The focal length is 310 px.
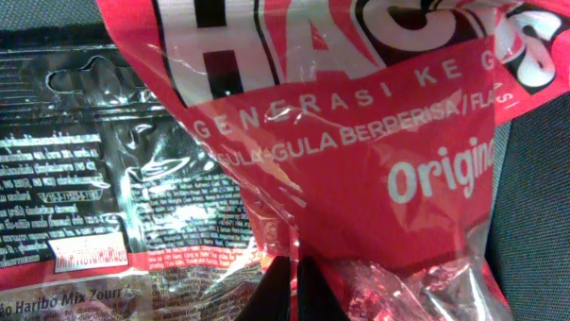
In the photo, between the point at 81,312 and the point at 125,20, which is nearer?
the point at 125,20

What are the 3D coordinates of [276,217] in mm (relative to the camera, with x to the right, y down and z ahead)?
(-3, 19, 102)

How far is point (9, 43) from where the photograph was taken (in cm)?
8.6

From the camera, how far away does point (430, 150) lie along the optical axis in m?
0.097

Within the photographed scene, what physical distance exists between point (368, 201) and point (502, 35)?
0.228ft

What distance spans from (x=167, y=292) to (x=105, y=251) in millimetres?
26

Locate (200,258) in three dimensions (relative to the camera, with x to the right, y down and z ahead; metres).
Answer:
(-0.030, 0.035, 0.109)

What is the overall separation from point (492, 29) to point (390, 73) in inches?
1.44

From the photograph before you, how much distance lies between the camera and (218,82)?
0.302 ft

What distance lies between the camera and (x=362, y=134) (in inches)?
3.75

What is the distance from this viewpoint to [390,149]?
0.316 ft

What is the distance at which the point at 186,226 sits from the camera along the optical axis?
0.107 metres

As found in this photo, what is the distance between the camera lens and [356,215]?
3.90 inches

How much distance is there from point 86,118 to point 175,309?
0.236 ft

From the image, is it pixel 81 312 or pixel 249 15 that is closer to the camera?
pixel 249 15

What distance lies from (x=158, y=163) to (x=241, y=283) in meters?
0.051

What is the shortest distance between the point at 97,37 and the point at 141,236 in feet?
0.208

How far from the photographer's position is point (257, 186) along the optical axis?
99mm

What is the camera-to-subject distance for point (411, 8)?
3.61 inches

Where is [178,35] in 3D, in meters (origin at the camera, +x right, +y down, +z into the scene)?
(-0.031, -0.036, 0.089)
